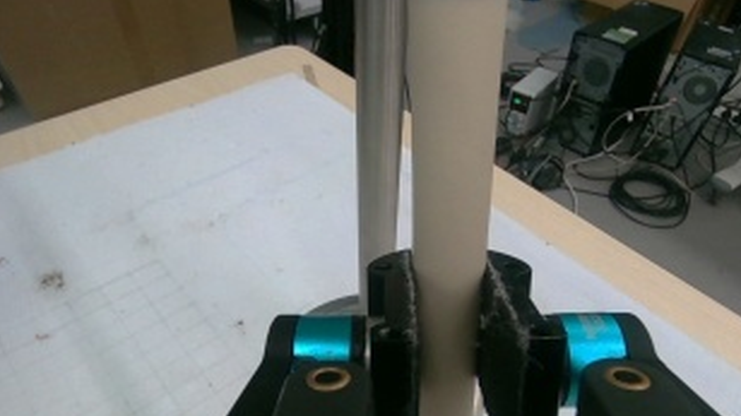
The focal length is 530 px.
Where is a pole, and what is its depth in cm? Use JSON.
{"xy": [381, 121], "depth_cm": 19.8}
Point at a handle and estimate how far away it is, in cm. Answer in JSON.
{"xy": [458, 143], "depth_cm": 8.9}
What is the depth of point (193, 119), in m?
0.564
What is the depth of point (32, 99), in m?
1.645
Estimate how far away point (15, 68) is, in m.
1.572
